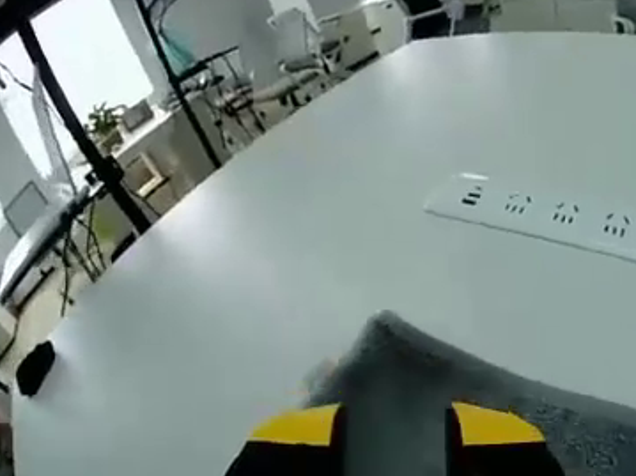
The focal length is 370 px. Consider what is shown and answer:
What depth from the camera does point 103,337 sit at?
1.361 ft

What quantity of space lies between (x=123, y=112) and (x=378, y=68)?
2589 mm

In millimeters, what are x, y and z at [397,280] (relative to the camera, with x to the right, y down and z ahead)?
(59, 32, 273)

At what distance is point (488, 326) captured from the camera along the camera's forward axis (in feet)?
0.683

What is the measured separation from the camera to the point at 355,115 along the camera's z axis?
575 millimetres

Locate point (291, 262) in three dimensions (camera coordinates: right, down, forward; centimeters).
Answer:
(-2.5, 2.3, 35.0)

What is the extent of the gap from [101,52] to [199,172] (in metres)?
2.540

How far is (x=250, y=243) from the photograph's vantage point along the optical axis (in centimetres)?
41.1

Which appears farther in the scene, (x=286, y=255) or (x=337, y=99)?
(x=337, y=99)

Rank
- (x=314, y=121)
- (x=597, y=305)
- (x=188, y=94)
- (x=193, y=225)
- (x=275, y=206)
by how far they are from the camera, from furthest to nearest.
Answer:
(x=188, y=94) → (x=314, y=121) → (x=193, y=225) → (x=275, y=206) → (x=597, y=305)

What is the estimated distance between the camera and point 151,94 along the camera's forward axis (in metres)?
4.136

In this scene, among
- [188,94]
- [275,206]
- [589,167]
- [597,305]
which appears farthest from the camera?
[188,94]

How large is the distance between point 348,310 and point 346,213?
0.414 feet

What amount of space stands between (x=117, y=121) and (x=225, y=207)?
2721 mm

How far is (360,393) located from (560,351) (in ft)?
0.380

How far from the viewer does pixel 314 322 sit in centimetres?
27.8

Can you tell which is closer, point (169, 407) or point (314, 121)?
point (169, 407)

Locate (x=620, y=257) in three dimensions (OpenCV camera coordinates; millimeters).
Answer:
(199, 13, 189)

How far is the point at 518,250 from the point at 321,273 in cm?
16.0

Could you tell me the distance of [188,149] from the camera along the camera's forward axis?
2762 millimetres

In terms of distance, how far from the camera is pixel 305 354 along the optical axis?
25.9 cm

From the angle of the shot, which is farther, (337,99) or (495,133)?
(337,99)

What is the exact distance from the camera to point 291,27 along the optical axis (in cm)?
289.5
